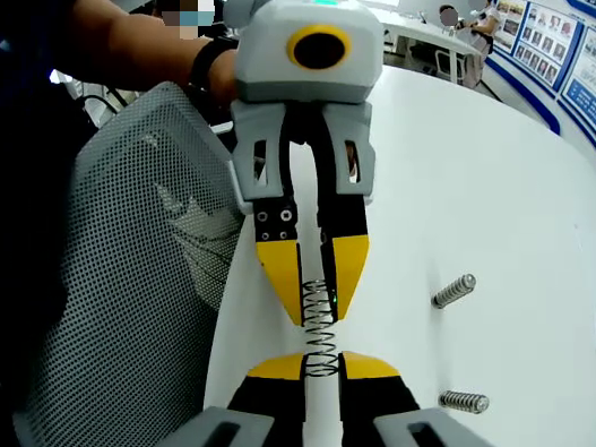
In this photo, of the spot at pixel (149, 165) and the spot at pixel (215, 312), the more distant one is the spot at pixel (215, 312).
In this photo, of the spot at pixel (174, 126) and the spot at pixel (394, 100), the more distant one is the spot at pixel (394, 100).
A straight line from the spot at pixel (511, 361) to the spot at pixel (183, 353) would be 13.3 inches long.
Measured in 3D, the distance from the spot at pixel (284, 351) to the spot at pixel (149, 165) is 7.8 inches.
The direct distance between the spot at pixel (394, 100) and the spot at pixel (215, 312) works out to 18.5 inches.
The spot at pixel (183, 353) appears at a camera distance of 7.3 inches.
